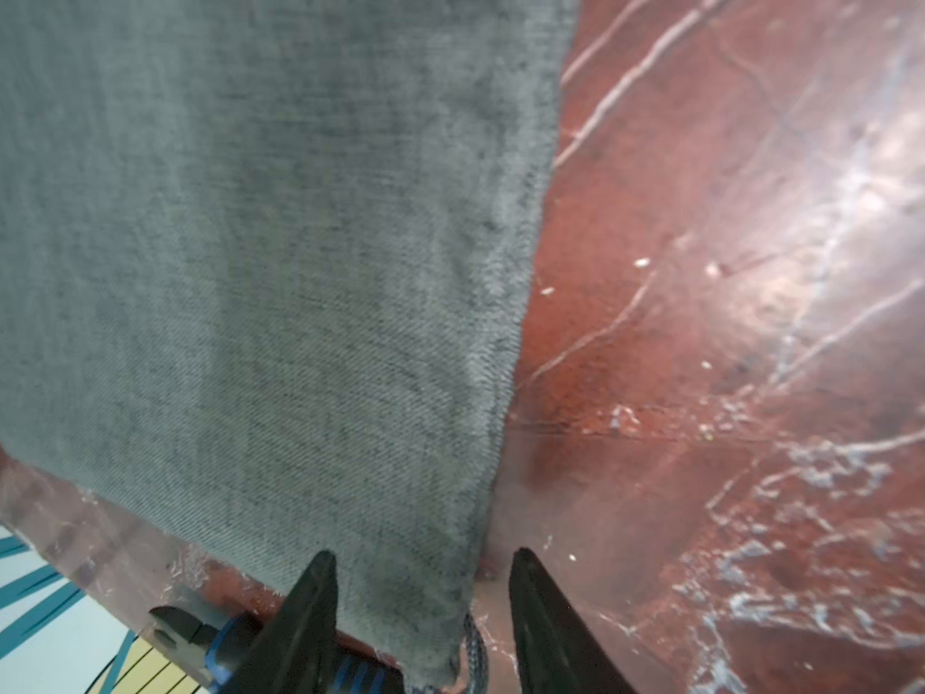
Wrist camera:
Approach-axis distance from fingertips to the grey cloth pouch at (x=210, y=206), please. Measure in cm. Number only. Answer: 3.6
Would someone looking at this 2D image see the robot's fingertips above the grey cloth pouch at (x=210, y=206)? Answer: no
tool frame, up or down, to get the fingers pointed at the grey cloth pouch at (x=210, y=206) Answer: up
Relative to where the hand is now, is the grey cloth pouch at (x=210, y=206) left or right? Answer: left
